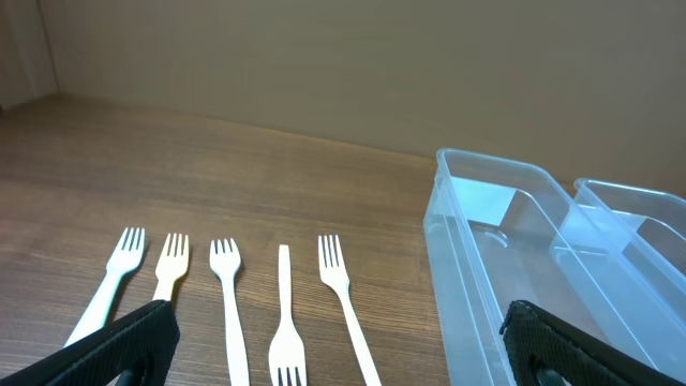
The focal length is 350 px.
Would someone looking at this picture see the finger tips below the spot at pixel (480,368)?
no
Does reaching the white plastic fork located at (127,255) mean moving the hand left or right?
left
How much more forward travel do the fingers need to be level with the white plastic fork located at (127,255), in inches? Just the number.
7.4
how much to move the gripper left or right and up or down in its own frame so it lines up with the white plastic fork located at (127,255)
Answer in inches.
left: 7.8; down: 4.7
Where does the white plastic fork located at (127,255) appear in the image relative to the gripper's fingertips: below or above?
above
